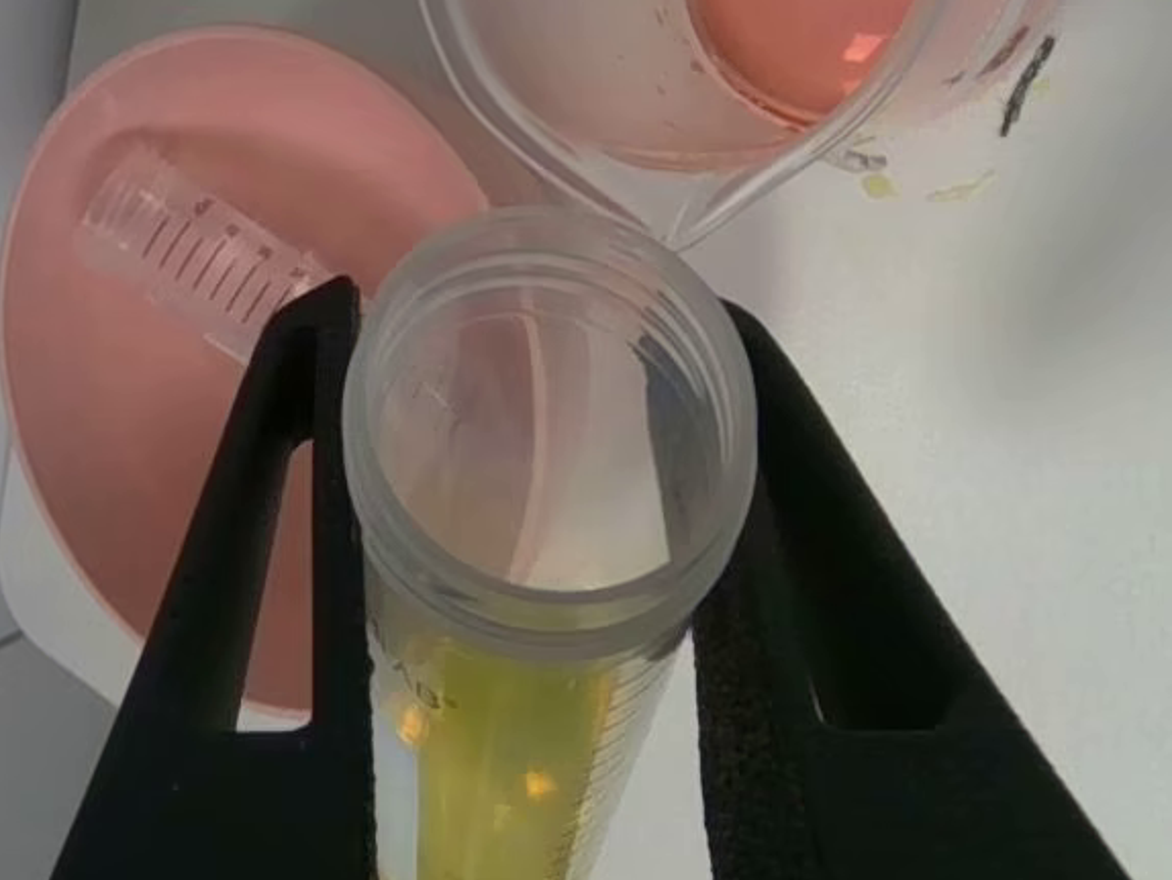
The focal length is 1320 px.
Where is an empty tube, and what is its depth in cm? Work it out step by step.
Pixel: (197, 254)
Endpoints: (163, 306), (232, 205)
Size in pixels = sqrt((232 - 163)**2 + (306 - 205)**2) = 122 px
Actual size ~ 2.8 cm
Distance from the camera = focal length * actual size / size in pixels = 1320 * 2.8 / 122 = 30.3 cm
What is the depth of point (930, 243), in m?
0.273
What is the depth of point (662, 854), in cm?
34.4
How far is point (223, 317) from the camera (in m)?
0.299
